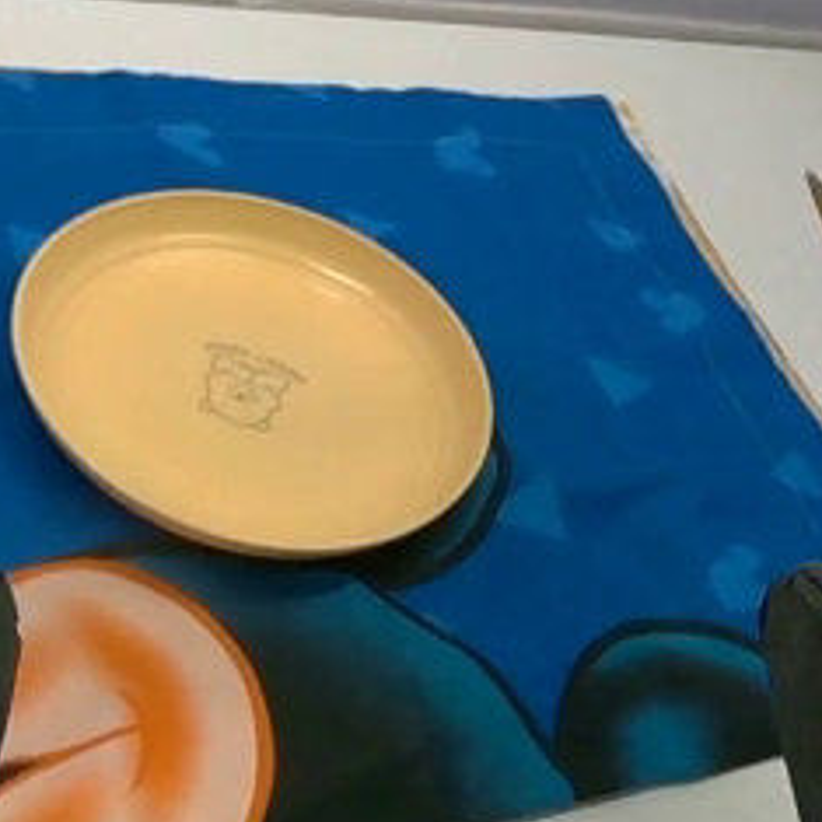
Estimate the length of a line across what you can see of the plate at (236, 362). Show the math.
True size ≈ 20.0 cm
Edge pixels: (15, 297), (486, 454)
Size in the image = √((486 − 15)² + (454 − 297)²) = 496 px
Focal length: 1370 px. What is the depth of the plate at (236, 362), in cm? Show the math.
Depth = focal length × true size / size in the image = 1370 × 20.0 / 496 = 55.2 cm
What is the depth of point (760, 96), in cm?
90.2
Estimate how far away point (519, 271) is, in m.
0.688
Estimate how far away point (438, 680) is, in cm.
51.4
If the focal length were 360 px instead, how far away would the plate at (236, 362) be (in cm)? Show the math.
Depth = focal length × true size / size in the image = 360 × 20.0 / 496 = 14.5 cm
